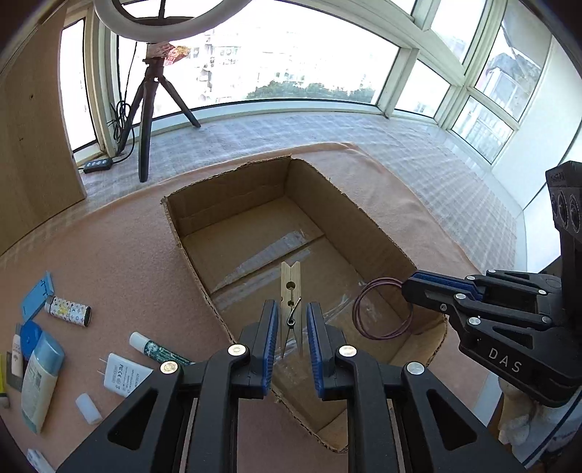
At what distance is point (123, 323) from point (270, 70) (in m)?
0.59

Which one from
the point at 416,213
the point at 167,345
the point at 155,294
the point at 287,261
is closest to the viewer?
the point at 167,345

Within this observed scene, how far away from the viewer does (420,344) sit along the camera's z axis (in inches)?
7.43

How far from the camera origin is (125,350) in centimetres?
15.4

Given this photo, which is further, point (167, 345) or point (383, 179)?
point (383, 179)

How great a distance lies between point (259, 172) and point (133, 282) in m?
0.19

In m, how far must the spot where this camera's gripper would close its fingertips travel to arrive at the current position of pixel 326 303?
0.10

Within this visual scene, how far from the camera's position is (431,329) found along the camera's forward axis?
0.19 metres

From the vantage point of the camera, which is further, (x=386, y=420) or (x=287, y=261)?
(x=287, y=261)

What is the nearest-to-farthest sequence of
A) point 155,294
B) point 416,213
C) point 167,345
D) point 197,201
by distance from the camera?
1. point 167,345
2. point 155,294
3. point 197,201
4. point 416,213

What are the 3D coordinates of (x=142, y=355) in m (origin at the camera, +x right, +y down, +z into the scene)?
(-0.141, 0.101, 0.157)

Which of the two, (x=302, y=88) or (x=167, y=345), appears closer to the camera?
(x=167, y=345)

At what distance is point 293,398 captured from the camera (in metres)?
0.17

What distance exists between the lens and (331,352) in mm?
78

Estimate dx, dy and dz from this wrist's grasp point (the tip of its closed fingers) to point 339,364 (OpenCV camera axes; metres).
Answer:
(0.018, 0.008, -0.057)

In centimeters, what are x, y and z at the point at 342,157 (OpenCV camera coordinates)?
(10.1, -18.1, 41.3)

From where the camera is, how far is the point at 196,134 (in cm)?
37.9

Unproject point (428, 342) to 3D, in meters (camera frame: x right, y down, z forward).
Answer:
(0.134, 0.093, 0.177)

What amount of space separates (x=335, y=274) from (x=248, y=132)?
1.123 ft

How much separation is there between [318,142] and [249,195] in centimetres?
26.8

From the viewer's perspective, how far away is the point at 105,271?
190 mm

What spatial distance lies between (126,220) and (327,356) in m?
0.29

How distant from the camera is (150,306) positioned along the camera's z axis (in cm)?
18.7

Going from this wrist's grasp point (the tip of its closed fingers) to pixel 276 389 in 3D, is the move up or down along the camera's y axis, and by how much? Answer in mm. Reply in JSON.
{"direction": "down", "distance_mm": 89}

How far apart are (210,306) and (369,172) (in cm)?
38.1

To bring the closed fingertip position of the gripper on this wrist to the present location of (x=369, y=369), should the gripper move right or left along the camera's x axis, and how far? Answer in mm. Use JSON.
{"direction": "right", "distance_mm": 27}

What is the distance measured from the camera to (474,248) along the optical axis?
0.36 m
